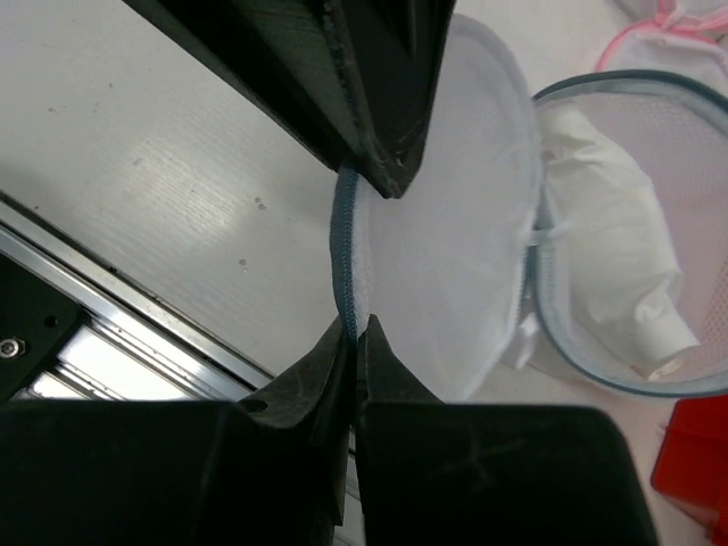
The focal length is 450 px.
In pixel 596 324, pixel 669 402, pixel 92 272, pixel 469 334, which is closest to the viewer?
pixel 469 334

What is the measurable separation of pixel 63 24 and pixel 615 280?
360 mm

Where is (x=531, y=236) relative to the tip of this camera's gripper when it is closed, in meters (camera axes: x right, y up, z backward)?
(0.087, 0.036, -0.081)

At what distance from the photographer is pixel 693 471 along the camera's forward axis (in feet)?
0.993

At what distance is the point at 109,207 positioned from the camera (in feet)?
0.876

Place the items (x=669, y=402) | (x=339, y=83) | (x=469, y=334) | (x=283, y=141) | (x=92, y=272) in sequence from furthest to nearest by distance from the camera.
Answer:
(x=669, y=402) → (x=283, y=141) → (x=92, y=272) → (x=469, y=334) → (x=339, y=83)

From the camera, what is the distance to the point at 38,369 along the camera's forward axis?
0.237 metres

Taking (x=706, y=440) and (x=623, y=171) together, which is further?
(x=706, y=440)

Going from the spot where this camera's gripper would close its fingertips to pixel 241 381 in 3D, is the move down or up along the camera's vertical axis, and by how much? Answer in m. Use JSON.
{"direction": "down", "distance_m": 0.049}

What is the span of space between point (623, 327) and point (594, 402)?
0.458 feet

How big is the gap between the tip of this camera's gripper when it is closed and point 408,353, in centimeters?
3.6

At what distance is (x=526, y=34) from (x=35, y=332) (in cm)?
41.5

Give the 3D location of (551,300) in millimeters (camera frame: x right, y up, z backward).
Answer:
(93, -16, -232)

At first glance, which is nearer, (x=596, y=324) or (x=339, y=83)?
(x=339, y=83)

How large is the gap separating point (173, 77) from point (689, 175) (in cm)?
31.6

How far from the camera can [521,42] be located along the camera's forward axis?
37.6cm

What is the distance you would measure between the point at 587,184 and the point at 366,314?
168 millimetres

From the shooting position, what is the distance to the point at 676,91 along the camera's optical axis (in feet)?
0.735

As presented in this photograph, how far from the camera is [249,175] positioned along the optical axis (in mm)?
293

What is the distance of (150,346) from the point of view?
259 mm

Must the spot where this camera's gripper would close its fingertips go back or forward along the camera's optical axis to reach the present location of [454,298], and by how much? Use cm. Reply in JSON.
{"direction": "forward", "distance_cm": 4.5}

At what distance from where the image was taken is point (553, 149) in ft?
0.806

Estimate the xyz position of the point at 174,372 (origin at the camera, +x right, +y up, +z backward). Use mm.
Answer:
(-116, -59, -260)

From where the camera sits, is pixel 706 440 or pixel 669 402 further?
pixel 669 402

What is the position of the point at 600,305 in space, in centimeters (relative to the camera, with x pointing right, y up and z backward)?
(11.6, -1.8, -22.8)

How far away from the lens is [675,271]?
0.682ft

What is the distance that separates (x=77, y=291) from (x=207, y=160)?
0.358 feet
